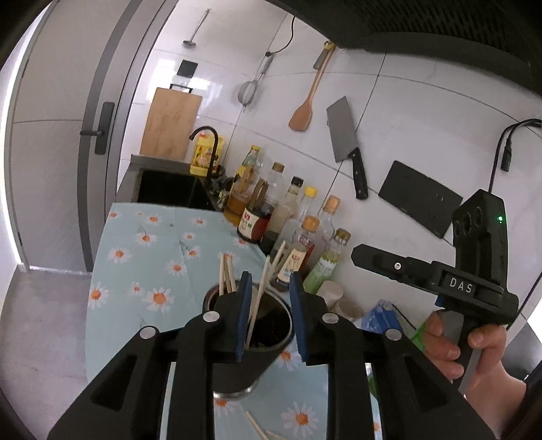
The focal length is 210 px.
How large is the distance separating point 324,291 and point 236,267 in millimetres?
229

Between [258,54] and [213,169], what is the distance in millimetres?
705

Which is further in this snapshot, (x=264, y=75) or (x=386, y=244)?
(x=264, y=75)

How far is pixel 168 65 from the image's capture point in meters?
0.70

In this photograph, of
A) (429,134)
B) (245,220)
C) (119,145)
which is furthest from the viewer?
(119,145)

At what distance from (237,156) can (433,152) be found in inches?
34.62

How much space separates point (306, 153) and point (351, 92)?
9.18 inches

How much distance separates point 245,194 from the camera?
692mm

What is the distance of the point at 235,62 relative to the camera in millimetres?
840

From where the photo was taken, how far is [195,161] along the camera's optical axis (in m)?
1.02

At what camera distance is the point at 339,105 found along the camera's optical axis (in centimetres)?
48.0

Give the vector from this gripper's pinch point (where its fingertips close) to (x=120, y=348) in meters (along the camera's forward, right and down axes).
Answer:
(0.089, -0.236, 0.155)

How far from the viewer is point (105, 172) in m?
0.84

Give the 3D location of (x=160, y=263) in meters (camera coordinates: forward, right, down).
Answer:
(0.425, -0.255, 0.084)

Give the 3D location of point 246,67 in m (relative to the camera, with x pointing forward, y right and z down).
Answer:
(0.879, -0.139, -0.853)

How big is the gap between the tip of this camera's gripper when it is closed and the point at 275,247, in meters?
0.45

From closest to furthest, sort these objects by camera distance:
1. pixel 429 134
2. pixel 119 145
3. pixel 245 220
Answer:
pixel 429 134 < pixel 245 220 < pixel 119 145

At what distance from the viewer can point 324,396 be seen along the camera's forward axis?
0.895 feet

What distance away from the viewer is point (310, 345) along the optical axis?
2.61 inches

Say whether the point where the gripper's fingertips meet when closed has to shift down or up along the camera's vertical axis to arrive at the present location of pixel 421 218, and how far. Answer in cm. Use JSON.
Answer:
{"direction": "up", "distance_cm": 5.0}

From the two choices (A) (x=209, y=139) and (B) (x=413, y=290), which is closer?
(B) (x=413, y=290)

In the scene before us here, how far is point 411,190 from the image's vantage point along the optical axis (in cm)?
34.3

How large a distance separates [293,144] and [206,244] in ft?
1.38

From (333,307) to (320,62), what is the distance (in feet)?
2.37

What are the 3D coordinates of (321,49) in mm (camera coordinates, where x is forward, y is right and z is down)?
(550, 183, -652)

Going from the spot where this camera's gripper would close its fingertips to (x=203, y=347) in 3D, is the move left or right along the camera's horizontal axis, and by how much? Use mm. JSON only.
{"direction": "left", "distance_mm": 23}

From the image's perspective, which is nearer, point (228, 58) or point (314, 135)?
point (314, 135)
